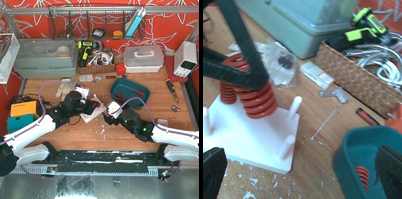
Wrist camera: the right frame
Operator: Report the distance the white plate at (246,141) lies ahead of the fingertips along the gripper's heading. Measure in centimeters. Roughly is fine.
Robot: Something like 13 cm.
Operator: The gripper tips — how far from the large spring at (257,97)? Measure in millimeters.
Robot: My estimate: 57 mm.
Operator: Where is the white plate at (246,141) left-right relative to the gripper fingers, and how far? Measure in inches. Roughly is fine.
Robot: Close to 3 in to the left.
